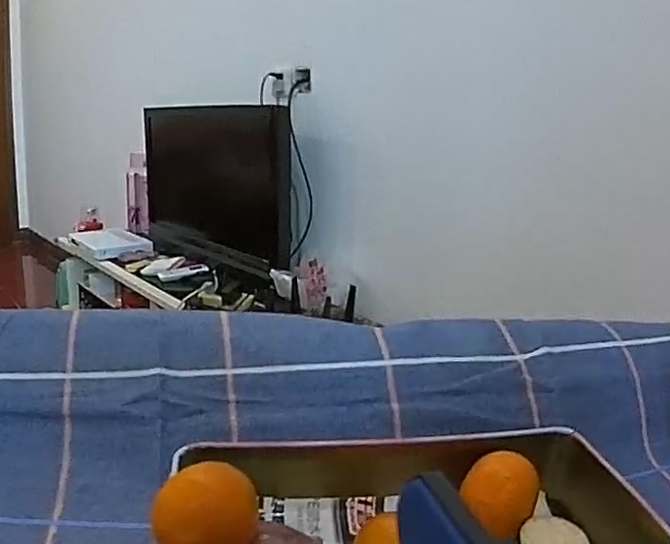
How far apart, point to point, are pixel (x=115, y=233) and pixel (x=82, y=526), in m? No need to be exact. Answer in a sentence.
The direct distance between pixel (x=115, y=233) and pixel (x=82, y=526) works out to 2.14 meters.

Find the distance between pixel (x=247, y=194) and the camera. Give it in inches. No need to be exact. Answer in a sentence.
From where the picture was taken, pixel (x=247, y=194) is about 66 inches away.

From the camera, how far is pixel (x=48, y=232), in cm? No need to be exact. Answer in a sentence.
In this image, the depth of pixel (x=48, y=232) is roughly 358 centimeters.

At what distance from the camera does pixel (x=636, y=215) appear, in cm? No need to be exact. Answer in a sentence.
From the viewpoint of this photo, pixel (x=636, y=215) is 103 centimeters away.

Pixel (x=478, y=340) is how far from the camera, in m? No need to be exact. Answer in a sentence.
From where the picture was taken, pixel (x=478, y=340) is about 0.37 meters away.

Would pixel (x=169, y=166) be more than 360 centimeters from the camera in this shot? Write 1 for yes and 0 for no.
0

